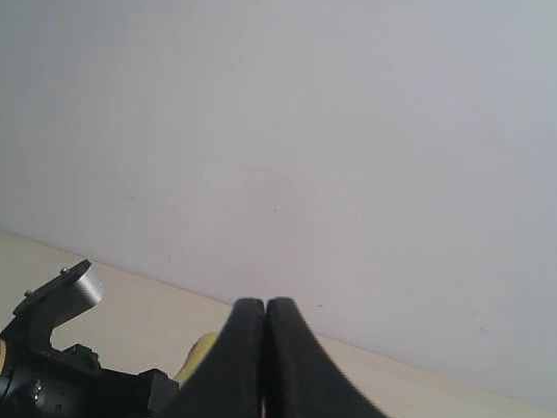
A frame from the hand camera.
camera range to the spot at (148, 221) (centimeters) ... 80.5
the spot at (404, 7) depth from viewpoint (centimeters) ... 62.4
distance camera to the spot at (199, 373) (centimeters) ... 8.3
